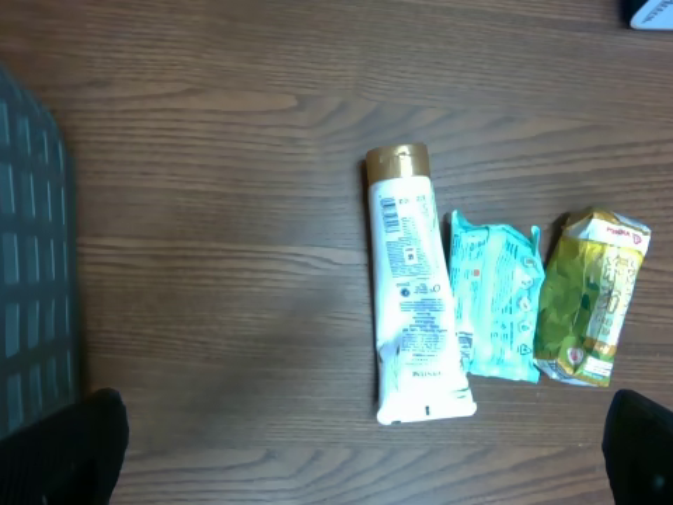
1. With the wrist camera held in place, toward which side should the packet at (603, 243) be moved to centre it horizontally in the image?
Left.
2. I need the gold cap at (394, 162) at the packet. Do I move it left or right in the picture?
Right.
3. Which side of the image would the barcode label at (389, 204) move toward on its way to the packet, the left or the right?
Right.
4. With respect to the packet, is the white tube on the right or the left as seen in the photo?
Left.
5. Considering only the vertical axis of the image, is the white tube down or up from the packet?
Down.
6. What vertical direction in the picture is the gold cap at (394, 162) from the packet, up or down?
Up.
